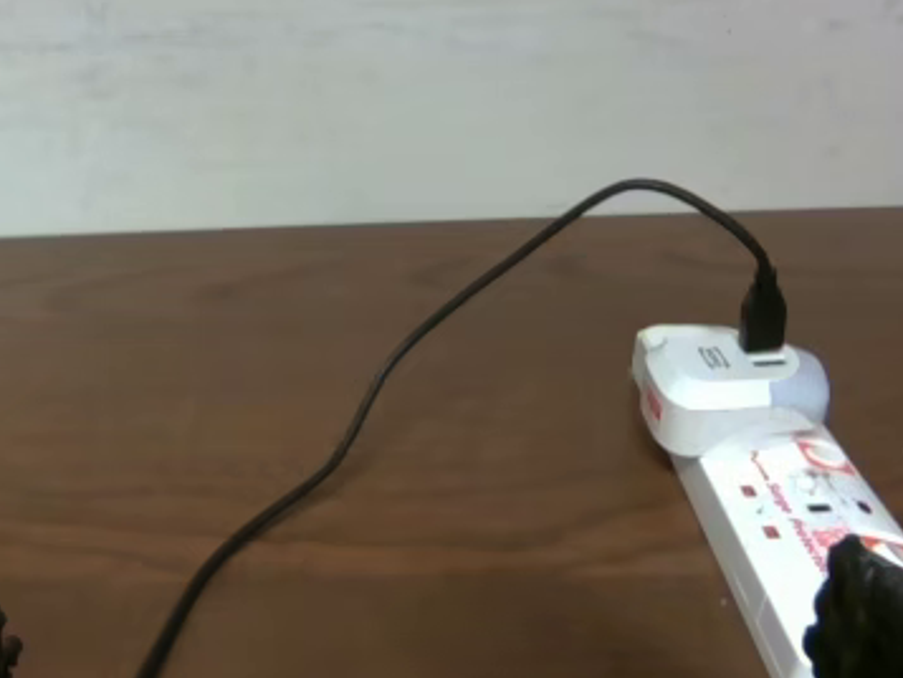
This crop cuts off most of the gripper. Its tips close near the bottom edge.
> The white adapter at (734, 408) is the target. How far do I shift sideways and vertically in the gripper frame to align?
right by 13.8 centimeters and down by 8.4 centimeters
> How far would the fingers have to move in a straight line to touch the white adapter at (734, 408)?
26.5 centimeters
